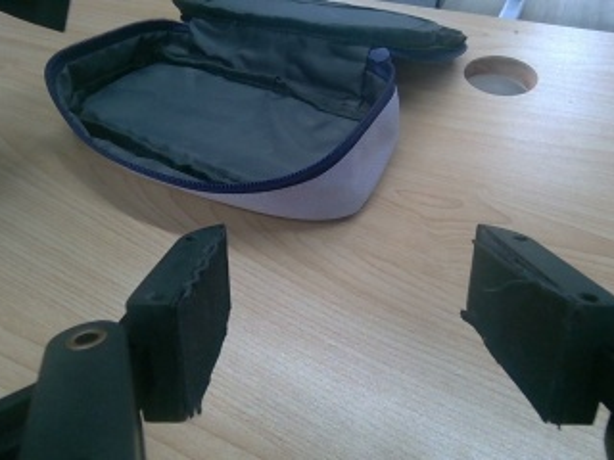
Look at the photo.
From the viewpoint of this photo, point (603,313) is 0.07 m away.
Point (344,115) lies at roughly 0.27 m from the camera.
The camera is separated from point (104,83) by 0.30 m.
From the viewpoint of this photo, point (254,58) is 0.30 m away.
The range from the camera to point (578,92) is 0.28 m.
